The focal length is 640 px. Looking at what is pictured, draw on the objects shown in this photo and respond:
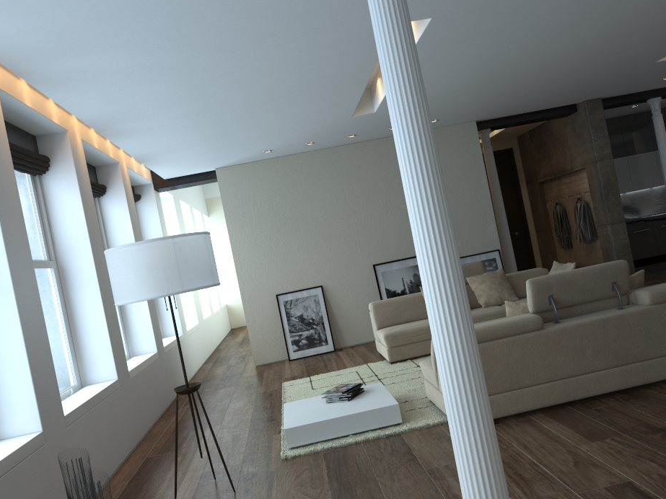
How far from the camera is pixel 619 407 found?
170 inches

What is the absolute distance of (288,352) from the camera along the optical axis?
9358 mm

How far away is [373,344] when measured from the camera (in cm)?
936

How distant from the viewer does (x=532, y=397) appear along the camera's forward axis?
177 inches

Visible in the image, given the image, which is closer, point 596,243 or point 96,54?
point 96,54

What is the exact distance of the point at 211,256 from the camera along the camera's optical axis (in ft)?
14.0

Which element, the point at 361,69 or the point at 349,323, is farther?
the point at 349,323

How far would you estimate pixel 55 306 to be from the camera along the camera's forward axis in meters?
5.63

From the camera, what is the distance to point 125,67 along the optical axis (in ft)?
15.0

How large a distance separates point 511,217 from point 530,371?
8.83 m

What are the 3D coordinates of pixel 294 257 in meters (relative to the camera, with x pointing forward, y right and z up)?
(9.56, -0.57, -0.11)

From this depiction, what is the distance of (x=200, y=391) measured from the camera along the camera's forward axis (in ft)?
27.2

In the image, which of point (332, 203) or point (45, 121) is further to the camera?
point (332, 203)

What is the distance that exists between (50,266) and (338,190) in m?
4.81

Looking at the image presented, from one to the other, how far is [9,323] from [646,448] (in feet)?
12.7

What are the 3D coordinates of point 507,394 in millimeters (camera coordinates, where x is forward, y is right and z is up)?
(4495, 1236, -1024)

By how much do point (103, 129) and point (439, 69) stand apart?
3.29 metres

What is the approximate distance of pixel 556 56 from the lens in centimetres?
674

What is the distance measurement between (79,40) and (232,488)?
299 cm

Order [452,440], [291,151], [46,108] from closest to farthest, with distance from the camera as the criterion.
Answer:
[452,440]
[46,108]
[291,151]

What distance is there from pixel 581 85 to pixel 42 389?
758 centimetres

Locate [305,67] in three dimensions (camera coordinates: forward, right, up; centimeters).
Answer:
(540, -23, 153)

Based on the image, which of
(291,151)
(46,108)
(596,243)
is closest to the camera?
(46,108)
